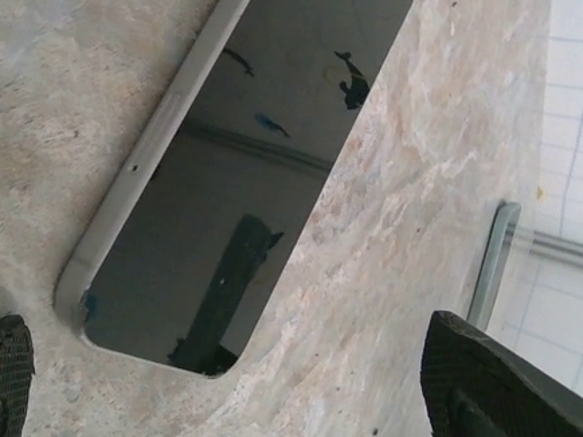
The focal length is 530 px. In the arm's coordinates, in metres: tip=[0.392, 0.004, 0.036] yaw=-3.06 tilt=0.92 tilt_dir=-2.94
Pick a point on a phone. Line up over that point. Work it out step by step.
Phone: pixel (261, 105)
Where the gripper would land: (138, 296)
Gap right in the image ~ 0.041 m
Gap up in the image ~ 0.032 m
Image right, in the arm's axes = (cos(yaw), sin(yaw)) = (cos(-3.06), sin(-3.06)) = (-0.997, -0.082)
Image up, in the arm's axes = (-sin(yaw), cos(yaw)) = (0.082, -0.997)
Move = gap right * image right + gap up * image up = 0.041 * (-0.997, -0.082) + 0.032 * (0.082, -0.997) = (-0.038, -0.035) m
New position = tip + move = (0.392, 0.004) + (-0.038, -0.035) = (0.354, -0.031) m
Distance to move = sqrt((-0.038)**2 + (-0.035)**2) = 0.052 m
Lined up already (within 0.02 m)? 0.052 >= 0.02, so no
